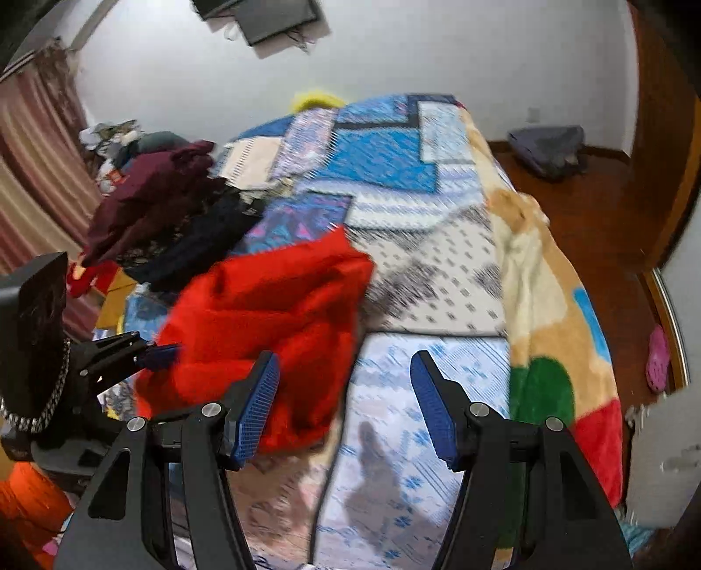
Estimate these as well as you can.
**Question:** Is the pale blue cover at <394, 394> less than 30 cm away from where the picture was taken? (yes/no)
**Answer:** Yes

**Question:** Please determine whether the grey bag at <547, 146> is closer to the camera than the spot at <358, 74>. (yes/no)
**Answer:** Yes

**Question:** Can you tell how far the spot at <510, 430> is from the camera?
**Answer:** Approx. 6.5 cm

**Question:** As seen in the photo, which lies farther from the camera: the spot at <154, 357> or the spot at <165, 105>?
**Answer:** The spot at <165, 105>

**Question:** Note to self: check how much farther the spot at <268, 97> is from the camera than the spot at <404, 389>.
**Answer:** Approx. 96.1 cm

